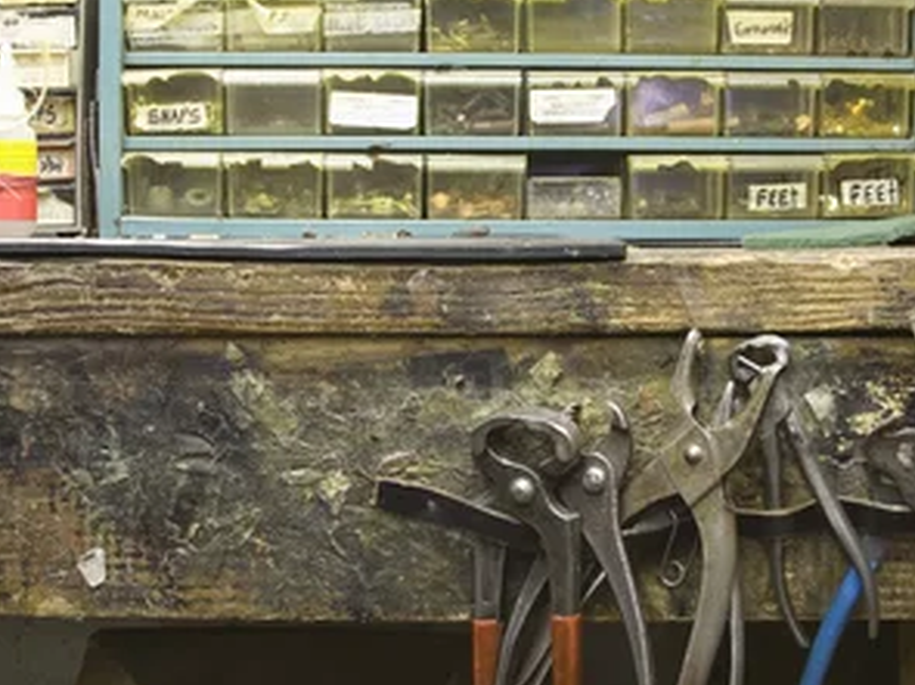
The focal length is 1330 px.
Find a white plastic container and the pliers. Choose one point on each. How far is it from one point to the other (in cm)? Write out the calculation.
White plastic container: at (4, 159), depth ≈ 92.8 cm
Pliers: at (714, 522), depth ≈ 63.1 cm
Gap across the image ≈ 48.1 cm
Depth gap = 92.8 - 63.1 = 29.7 cm
Straight-line distance = sqrt(gap across the image^2 + depth gap^2) = sqrt(48.1^2 + 29.7^2) = 56.5 cm
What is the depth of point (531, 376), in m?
0.653
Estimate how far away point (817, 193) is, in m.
1.264
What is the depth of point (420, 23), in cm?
125.8
